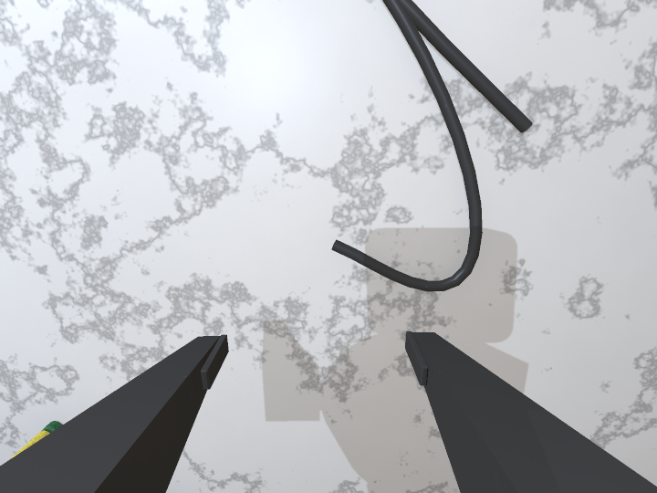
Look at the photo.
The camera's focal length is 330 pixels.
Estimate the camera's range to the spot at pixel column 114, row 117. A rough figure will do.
Approx. 147 millimetres
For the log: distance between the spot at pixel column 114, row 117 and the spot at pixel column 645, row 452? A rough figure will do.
Approx. 328 millimetres
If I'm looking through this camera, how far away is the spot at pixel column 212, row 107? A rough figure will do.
Approx. 145 millimetres
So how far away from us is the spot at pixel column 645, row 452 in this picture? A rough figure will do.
Approx. 184 millimetres
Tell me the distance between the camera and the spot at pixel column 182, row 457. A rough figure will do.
Approx. 194 millimetres
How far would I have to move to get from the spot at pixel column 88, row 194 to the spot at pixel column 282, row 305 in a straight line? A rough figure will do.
Approx. 107 millimetres
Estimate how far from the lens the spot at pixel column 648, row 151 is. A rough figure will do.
Approx. 145 millimetres
